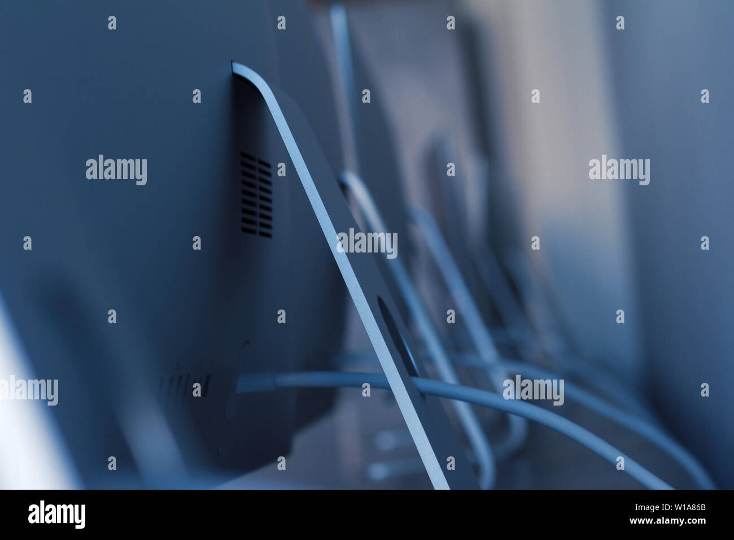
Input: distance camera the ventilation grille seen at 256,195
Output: Around 48.1 cm.
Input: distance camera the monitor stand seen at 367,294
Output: Around 42.3 cm.
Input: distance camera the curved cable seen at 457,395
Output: Around 45.4 cm.
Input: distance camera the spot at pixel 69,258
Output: Around 34.3 cm.
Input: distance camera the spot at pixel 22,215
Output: Around 32.7 cm.
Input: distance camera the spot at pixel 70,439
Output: Around 33.7 cm.
